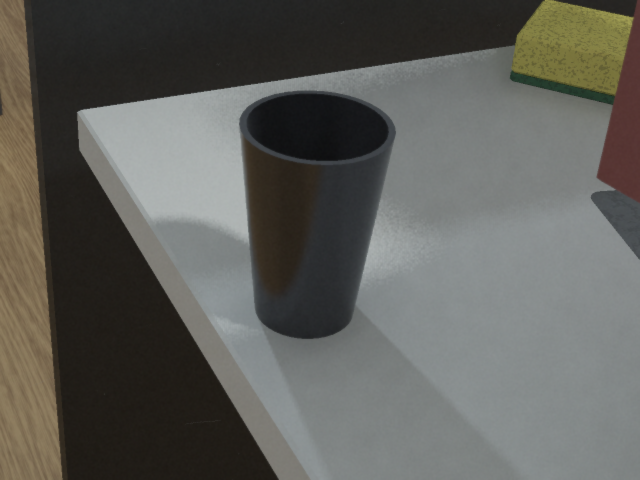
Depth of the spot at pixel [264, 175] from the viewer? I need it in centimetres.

46.6

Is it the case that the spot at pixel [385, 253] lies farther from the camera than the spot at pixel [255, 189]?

Yes.

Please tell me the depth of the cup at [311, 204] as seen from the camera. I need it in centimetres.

46.5

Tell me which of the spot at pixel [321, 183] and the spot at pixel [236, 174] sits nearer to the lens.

spot at pixel [321, 183]

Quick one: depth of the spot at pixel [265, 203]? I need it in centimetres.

47.5

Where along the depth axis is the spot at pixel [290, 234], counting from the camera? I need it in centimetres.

47.7

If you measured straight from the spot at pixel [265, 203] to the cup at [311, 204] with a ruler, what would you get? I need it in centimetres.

2.1

